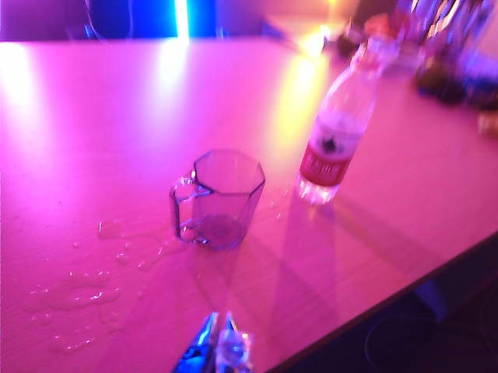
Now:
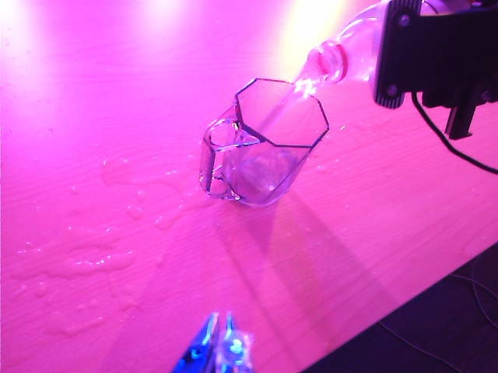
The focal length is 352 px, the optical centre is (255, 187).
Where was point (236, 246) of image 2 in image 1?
[204, 281]
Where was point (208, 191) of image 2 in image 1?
[179, 237]
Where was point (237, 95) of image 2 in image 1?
[196, 163]
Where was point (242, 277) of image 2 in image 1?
[209, 305]
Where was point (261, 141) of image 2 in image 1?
[212, 192]
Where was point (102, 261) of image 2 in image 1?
[95, 296]
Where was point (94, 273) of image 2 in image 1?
[88, 306]
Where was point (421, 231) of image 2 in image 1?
[366, 261]
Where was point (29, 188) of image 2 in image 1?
[42, 246]
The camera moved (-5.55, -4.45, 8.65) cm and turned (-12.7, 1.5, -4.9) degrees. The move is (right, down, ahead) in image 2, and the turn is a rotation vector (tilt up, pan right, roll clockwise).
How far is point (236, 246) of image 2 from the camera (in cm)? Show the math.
Match in image 1: (204, 281)
Lens distortion: small
With the camera's turn undone = (204, 281) rotated by (12.7, -1.5, 4.9) degrees = (192, 196)
Parallax in y = 196 - 246 = -50 px
Pixels from centre = 196 - 187 = 9 px
Depth = (focal length × move down - pixels from centre × move ahead) / parallax = (352 × (-4.45) - 9 × 8.65) / (-50) = (-1566.4 - 77.85) / (-50) = -1644.25 / (-50) = 32.9 cm
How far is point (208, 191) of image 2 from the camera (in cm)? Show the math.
Match in image 1: (179, 237)
Lens distortion: small
With the camera's turn undone = (179, 237) rotated by (12.7, -1.5, 4.9) degrees = (169, 152)
Parallax in x = 169 - 208 = -39 px
Pixels from centre = 169 - 255 = -86 px
Depth = (focal length × move right - pixels from centre × move ahead) / parallax = (352 × (-5.55) - (-86) × 8.65) / (-39) = (-1953.6 - (-743.9)) / (-39) = -1209.7 / (-39) = 31.0 cm
